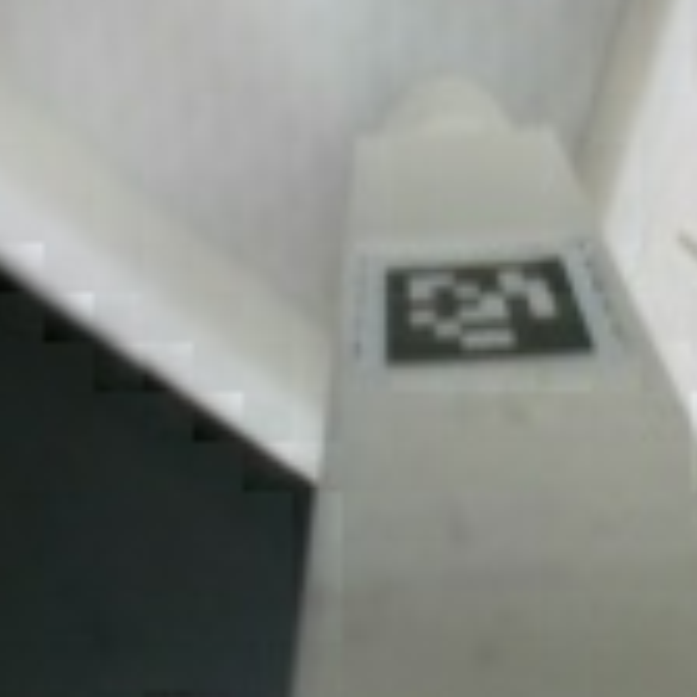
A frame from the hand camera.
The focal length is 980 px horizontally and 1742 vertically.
Along the camera's viewing axis, the spot at x=90, y=550 is twenty centimetres out.
The direct distance between the spot at x=575, y=15 and the spot at x=46, y=675 works out to thirteen centimetres.
Relative to the camera, the spot at x=46, y=675 sits at a depth of twenty-one centimetres.
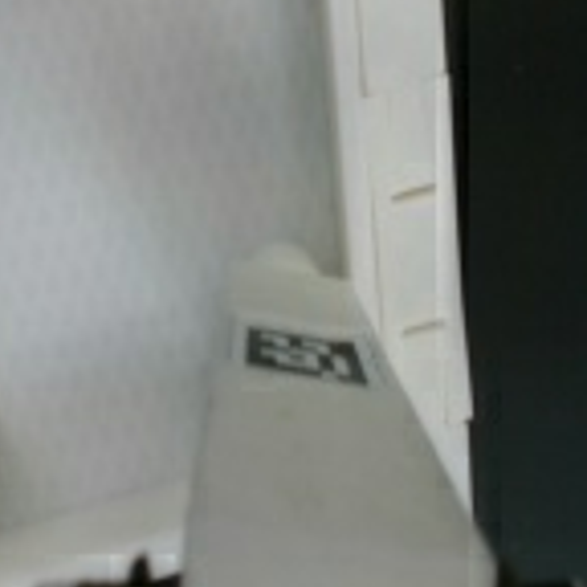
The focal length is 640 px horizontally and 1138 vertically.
Along the camera's viewing axis, the spot at x=169, y=222 is nineteen centimetres out.
The direct distance between the spot at x=30, y=156 and the spot at x=205, y=250 works out to five centimetres.
Relative to the camera, the spot at x=120, y=230 sits at a depth of nineteen centimetres.
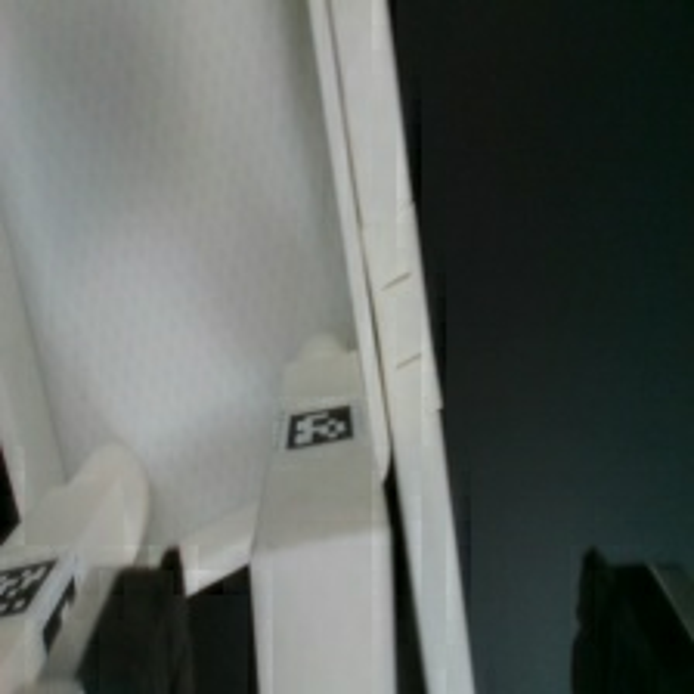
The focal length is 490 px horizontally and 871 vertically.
Along the camera's viewing axis, the spot at x=305, y=639 is eleven centimetres out.
The direct distance between the spot at x=26, y=202 and the spot at x=422, y=497 works out to nineteen centimetres.
Relative to the camera, the spot at x=233, y=57 sits at a depth of twenty-one centimetres.
